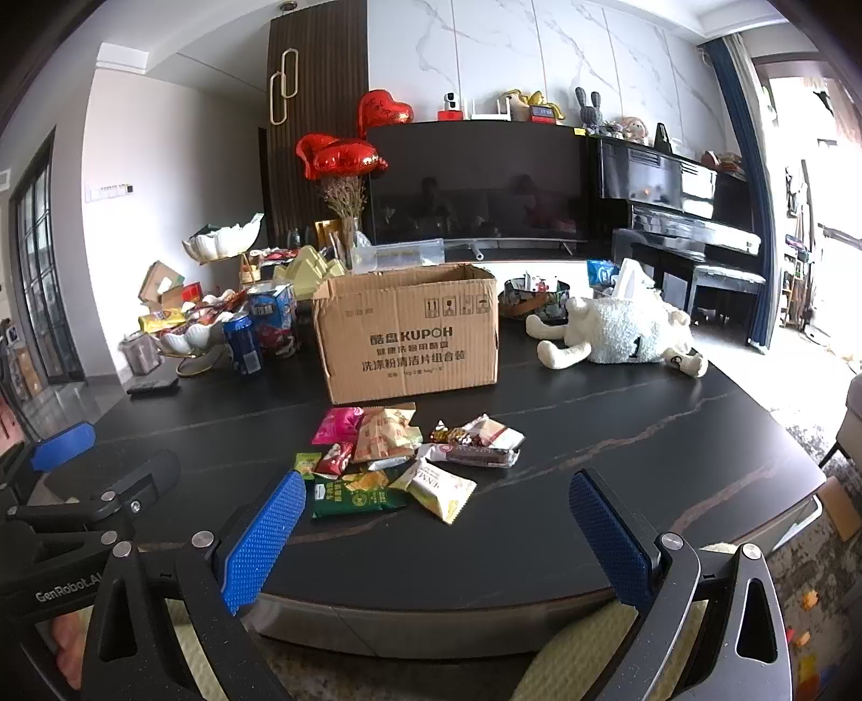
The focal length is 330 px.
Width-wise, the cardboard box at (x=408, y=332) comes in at 23.1 centimetres.
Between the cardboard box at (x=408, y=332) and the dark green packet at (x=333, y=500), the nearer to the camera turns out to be the dark green packet.
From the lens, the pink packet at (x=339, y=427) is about 36.5 centimetres away.
